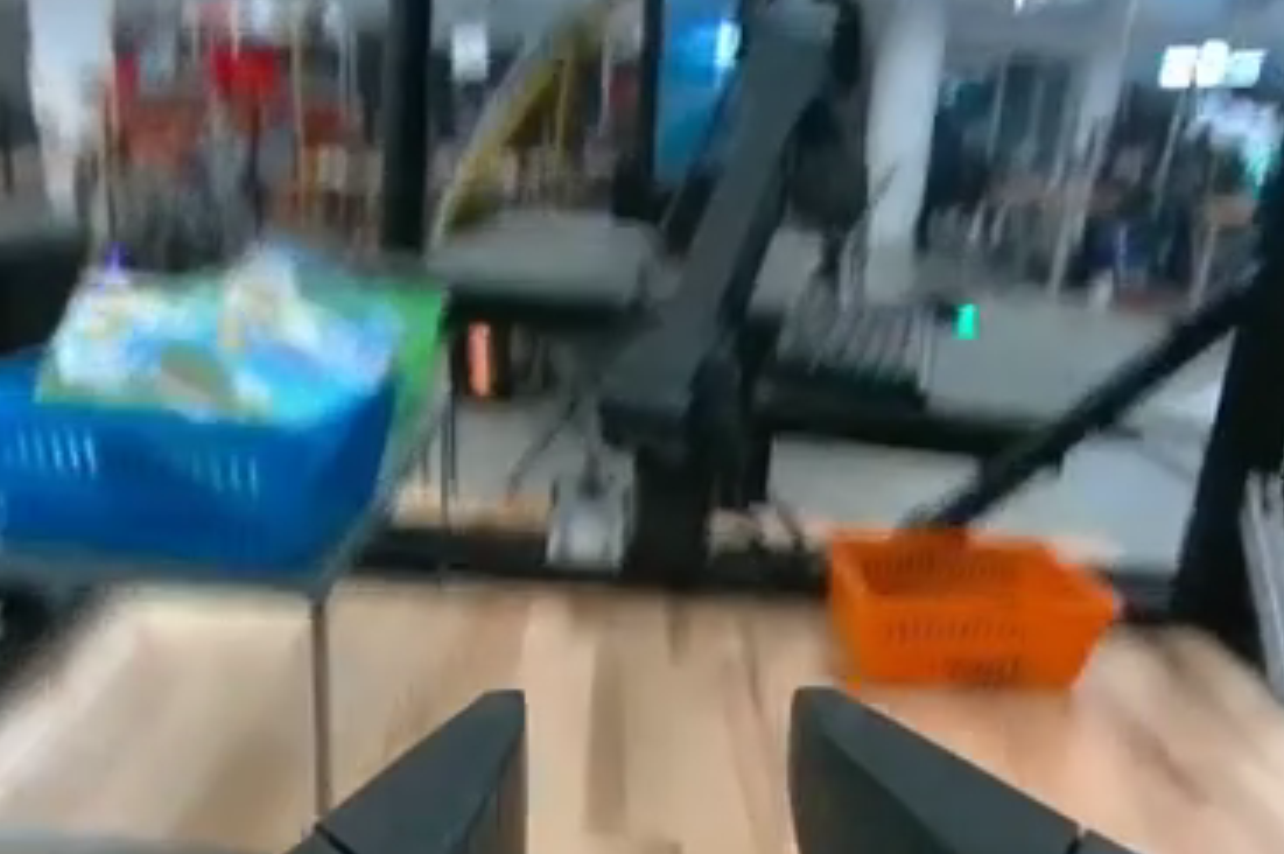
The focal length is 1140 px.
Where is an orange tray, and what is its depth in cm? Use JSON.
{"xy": [960, 610], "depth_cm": 63.0}
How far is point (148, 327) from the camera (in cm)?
42.2
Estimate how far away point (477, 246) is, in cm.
127.0
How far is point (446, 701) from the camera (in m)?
0.604
